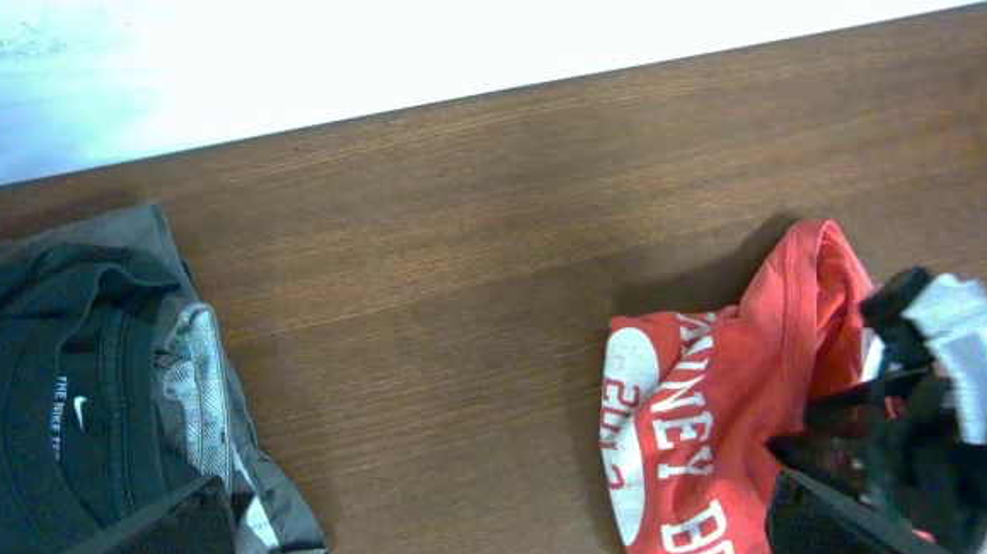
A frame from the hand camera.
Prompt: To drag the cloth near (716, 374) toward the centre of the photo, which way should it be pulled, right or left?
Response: left

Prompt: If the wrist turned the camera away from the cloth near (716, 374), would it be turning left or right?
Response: left

